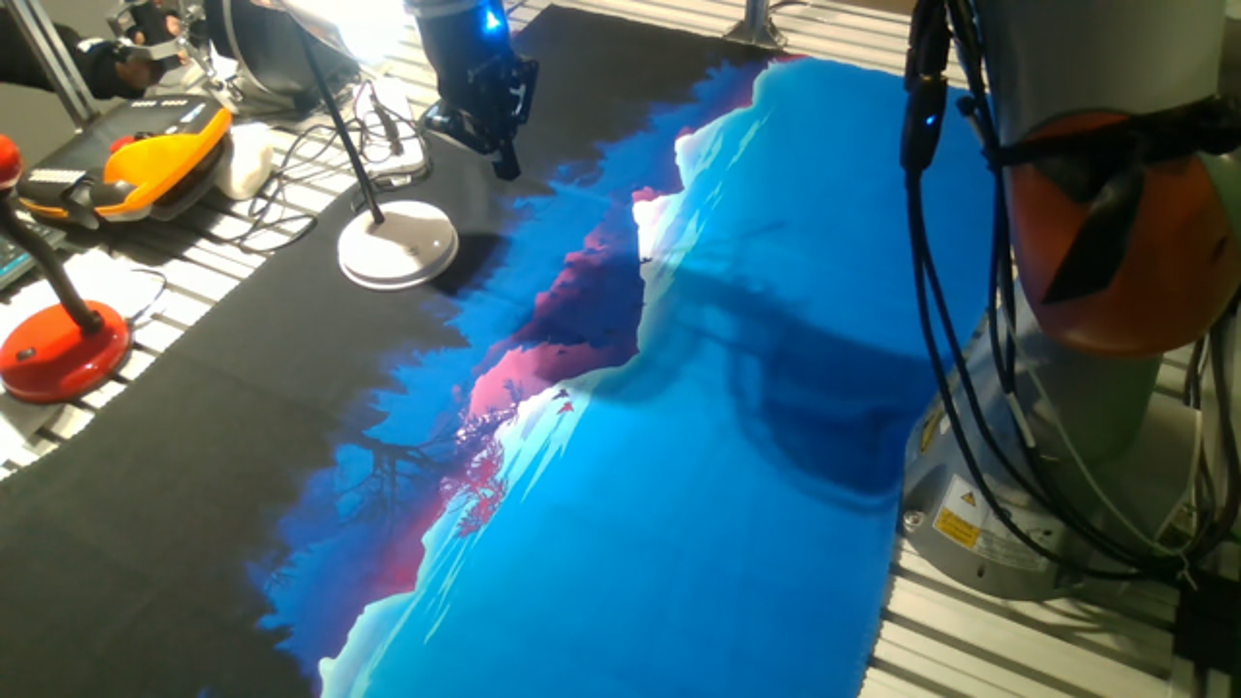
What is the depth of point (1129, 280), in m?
0.48
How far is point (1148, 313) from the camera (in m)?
0.48
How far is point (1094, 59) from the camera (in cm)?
45.9
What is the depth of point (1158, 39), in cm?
44.4
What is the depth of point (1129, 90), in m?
0.46
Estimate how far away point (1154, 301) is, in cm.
48.1
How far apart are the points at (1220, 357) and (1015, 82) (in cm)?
19.4
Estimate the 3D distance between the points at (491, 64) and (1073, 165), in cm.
47.7
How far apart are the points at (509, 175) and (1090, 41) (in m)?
0.51
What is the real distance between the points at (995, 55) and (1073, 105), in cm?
5.6
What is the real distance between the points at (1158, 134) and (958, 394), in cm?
29.3
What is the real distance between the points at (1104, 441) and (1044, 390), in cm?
5.3
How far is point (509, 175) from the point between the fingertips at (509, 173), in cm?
1.5
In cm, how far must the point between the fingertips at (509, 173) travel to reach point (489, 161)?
2.7
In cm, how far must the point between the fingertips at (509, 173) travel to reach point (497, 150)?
3.6
